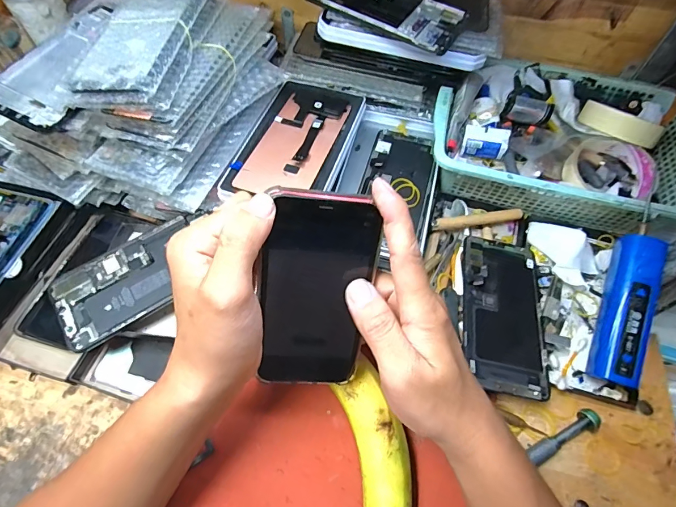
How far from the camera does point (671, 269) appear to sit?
0.336 m

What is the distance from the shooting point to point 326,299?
27.5cm

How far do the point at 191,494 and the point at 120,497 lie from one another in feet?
0.271

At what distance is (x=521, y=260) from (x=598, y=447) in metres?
0.172

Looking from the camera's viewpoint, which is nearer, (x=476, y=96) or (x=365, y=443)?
(x=365, y=443)

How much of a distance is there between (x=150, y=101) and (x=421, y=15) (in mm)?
264

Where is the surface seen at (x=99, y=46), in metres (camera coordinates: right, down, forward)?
(-0.198, -0.172, 0.329)

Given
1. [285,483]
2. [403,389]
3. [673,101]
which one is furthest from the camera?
[673,101]

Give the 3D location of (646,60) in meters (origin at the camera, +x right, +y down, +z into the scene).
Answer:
(0.339, -0.212, 0.436)

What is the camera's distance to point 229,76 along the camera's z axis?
375mm

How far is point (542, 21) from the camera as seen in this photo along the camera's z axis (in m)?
0.426

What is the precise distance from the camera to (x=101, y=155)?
36.6 cm

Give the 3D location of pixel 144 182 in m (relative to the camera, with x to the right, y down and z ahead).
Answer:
(-0.174, -0.063, 0.357)

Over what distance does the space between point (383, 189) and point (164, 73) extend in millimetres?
211

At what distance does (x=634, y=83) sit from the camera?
45.5cm

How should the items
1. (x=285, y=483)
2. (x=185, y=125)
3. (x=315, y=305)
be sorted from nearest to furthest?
1. (x=315, y=305)
2. (x=285, y=483)
3. (x=185, y=125)

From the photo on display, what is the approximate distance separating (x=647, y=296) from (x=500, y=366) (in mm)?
136

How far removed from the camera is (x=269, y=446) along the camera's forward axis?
321 millimetres

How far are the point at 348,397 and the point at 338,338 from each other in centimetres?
5.9

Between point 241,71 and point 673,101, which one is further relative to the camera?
point 673,101

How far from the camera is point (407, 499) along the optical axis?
0.921 feet

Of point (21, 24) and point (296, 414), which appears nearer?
point (296, 414)

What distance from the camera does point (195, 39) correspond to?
13.97 inches
